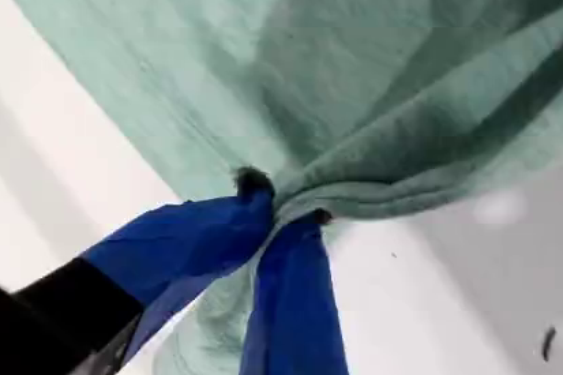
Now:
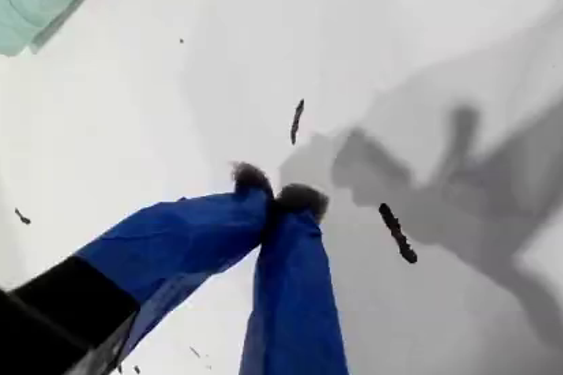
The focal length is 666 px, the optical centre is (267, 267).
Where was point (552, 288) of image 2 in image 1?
out of view
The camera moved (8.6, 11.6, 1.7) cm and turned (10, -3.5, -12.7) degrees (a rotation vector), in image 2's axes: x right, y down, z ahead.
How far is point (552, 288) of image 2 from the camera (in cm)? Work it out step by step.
Same point in image 1: out of view, so can't triangulate
Depth by eye ≈ 13.8 cm
